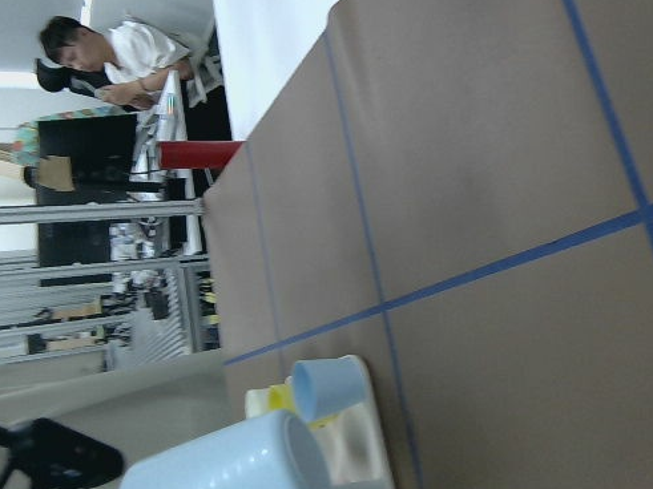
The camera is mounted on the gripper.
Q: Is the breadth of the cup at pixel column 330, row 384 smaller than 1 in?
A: No.
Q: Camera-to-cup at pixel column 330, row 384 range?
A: Roughly 30.0 in from the viewpoint.
